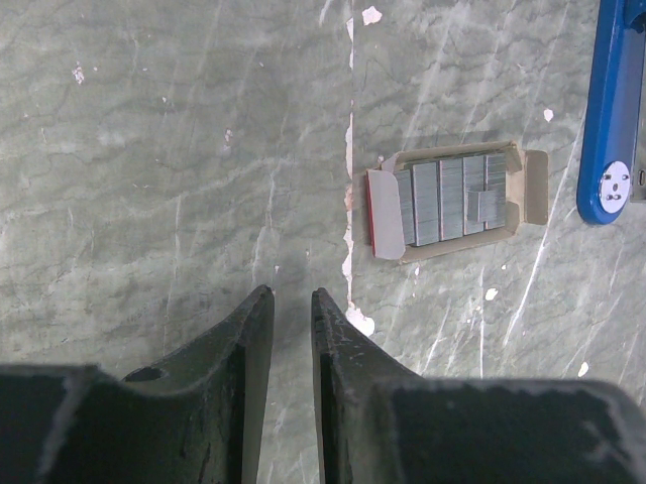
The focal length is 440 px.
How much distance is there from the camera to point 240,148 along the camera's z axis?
0.491ft

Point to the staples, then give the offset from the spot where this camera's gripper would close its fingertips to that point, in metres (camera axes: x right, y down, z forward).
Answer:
(447, 197), offset (0.065, -0.038, 0.040)

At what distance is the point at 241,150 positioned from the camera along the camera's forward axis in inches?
5.90

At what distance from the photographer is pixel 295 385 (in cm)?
17.5

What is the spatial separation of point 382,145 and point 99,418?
0.158 m

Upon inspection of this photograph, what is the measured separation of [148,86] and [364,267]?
0.105 meters

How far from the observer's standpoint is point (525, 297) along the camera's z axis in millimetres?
235

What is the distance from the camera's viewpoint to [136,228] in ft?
0.450

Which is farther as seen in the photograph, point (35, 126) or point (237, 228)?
point (237, 228)

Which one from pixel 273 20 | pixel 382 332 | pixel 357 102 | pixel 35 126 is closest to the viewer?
pixel 35 126

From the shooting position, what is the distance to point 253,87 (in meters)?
0.148

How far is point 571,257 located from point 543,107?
0.088m

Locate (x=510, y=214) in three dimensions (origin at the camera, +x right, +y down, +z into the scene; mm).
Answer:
(88, -13, 207)

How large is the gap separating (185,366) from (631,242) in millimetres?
295

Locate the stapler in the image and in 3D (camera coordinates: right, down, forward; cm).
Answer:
[611, 101], at (15.0, -7.3, 23.0)

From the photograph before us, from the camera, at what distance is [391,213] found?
0.163 m

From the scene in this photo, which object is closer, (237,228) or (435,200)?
(237,228)

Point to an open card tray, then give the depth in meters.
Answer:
(536, 187), 0.204 meters

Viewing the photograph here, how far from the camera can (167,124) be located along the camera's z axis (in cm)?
13.7

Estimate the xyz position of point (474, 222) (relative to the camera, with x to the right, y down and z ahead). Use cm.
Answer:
(6.8, -0.9, 19.8)
